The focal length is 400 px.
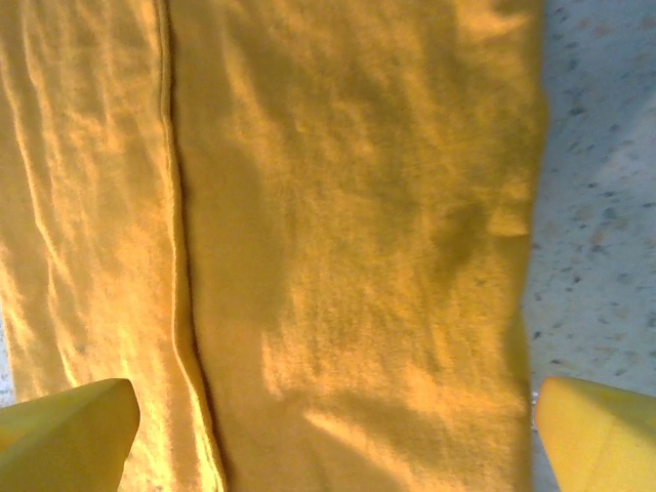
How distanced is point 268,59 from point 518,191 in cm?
8.3

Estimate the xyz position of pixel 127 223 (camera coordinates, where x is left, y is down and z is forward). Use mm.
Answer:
(78, -10, 154)

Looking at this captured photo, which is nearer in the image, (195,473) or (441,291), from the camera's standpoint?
(441,291)

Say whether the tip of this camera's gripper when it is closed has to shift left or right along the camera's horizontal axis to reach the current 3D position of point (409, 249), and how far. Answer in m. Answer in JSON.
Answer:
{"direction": "right", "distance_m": 0.022}

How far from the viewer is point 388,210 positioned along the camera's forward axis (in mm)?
118

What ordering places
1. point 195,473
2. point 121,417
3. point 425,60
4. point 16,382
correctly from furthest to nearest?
point 16,382
point 195,473
point 425,60
point 121,417

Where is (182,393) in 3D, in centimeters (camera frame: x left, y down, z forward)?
(5.8, 5.6, 15.7)

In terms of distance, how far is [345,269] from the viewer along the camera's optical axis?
125 millimetres

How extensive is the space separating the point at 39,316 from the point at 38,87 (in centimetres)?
9.8

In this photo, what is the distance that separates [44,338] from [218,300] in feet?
0.323

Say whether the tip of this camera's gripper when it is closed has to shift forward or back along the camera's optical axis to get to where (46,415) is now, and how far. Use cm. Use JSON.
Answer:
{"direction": "back", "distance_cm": 2.0}

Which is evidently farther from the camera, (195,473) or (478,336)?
(195,473)

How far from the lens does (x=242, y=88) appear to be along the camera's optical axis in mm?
128

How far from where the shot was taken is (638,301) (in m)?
0.104

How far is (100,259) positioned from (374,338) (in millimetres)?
115

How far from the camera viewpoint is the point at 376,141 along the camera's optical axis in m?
0.116

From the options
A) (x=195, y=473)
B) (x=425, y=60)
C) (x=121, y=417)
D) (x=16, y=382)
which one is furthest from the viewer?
(x=16, y=382)

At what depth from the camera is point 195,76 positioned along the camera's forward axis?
13.3 centimetres

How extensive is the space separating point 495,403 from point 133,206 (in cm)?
14.2

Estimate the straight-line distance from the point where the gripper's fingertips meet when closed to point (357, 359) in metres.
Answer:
0.038

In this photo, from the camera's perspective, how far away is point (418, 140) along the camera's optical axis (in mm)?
112

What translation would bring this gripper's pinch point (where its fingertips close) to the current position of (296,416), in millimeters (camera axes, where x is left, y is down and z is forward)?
(13, 24, 49)

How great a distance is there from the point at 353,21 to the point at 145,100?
0.080 m

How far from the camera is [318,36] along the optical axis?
117 mm

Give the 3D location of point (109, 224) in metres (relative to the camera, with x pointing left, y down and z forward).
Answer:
(0.087, -0.010, 0.157)

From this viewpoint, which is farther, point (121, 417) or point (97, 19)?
point (97, 19)

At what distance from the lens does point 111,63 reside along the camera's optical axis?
145mm
